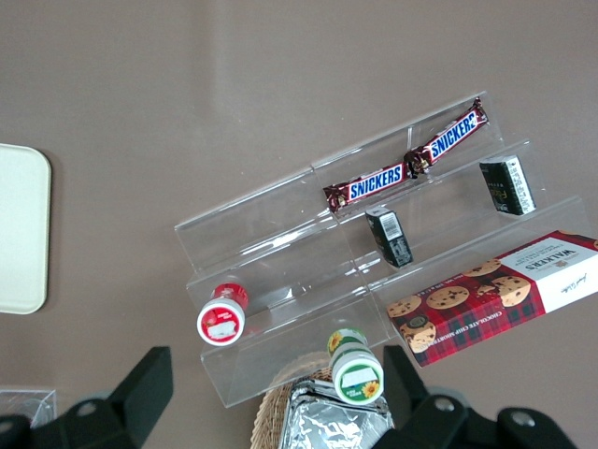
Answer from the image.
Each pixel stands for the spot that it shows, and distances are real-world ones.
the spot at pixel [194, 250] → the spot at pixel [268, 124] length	9 inches
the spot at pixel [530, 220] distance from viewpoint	19 inches
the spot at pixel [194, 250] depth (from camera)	23 inches
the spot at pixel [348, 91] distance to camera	22 inches
